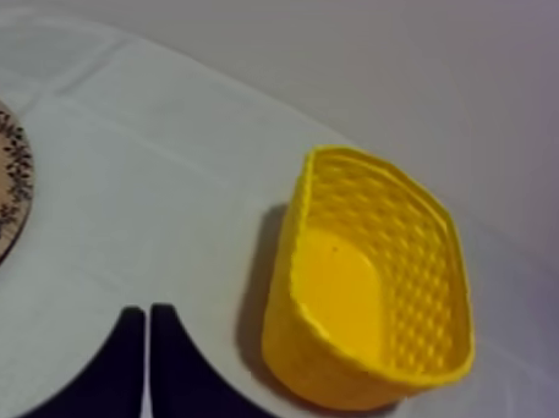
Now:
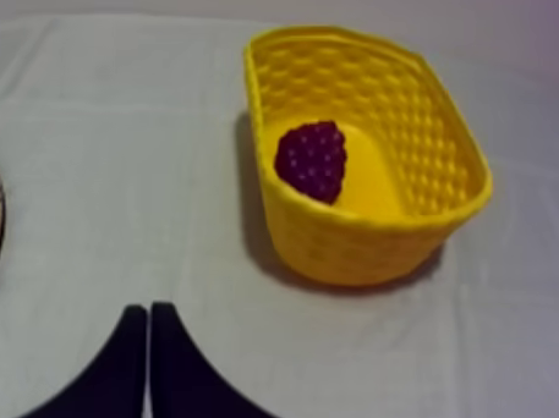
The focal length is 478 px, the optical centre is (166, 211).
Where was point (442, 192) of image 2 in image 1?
[423, 350]
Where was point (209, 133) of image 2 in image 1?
[239, 213]
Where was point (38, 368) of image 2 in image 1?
[12, 373]
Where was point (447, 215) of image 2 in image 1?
[423, 378]
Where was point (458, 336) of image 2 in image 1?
out of view
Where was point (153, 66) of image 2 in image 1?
[209, 126]
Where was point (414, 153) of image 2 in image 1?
[411, 304]
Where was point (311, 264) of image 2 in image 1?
[289, 374]
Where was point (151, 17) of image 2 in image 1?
[222, 75]
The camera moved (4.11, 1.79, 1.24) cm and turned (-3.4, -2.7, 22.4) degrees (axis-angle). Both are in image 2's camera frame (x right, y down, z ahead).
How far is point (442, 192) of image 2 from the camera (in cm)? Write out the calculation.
Same point in image 1: (423, 350)
Lens distortion: too large to triangulate
Estimated depth ~ 33.1 cm
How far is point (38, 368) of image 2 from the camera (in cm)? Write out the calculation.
Same point in image 1: (12, 373)
Lens distortion: too large to triangulate
Estimated depth ~ 30.1 cm
